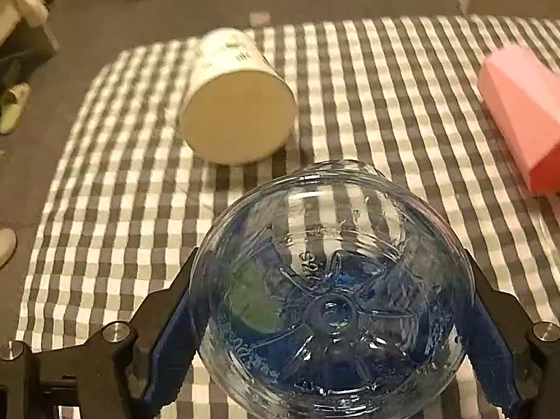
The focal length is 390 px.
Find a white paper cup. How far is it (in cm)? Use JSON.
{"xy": [240, 107], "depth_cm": 22.7}
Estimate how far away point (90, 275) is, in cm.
20.1
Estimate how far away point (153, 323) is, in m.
0.076
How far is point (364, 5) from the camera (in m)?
1.375
